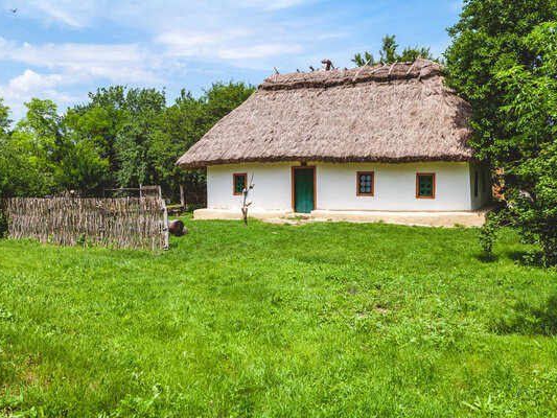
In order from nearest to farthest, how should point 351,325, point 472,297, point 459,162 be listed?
point 351,325
point 472,297
point 459,162

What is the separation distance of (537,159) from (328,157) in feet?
26.8

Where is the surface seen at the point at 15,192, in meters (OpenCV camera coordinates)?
(-7.56, -0.47, 11.33)

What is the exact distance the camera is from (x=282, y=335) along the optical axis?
4.29 meters

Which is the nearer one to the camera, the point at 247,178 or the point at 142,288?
the point at 142,288

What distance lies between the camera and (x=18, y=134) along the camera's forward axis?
3292 cm

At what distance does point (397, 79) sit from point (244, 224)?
899cm

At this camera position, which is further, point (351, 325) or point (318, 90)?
point (318, 90)

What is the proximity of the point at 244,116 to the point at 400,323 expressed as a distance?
14792mm

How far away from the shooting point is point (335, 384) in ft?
11.0

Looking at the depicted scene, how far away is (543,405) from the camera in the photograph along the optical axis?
3.11 meters

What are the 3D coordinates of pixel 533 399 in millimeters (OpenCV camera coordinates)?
(2031, 1519, 3172)

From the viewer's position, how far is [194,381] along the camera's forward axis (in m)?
3.23

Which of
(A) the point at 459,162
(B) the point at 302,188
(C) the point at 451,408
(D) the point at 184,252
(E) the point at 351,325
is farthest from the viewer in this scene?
(B) the point at 302,188

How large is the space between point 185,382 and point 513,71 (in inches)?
173

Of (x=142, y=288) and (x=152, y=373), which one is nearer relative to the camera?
(x=152, y=373)

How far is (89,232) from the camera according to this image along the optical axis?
9727 mm

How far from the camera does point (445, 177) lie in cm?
1377

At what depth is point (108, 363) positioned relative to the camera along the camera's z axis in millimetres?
3293

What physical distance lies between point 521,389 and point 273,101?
649 inches

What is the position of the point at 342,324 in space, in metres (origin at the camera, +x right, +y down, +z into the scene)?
(0.75, 1.36, 4.67)

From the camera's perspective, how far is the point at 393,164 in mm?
14364

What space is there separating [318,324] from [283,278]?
1.98 metres
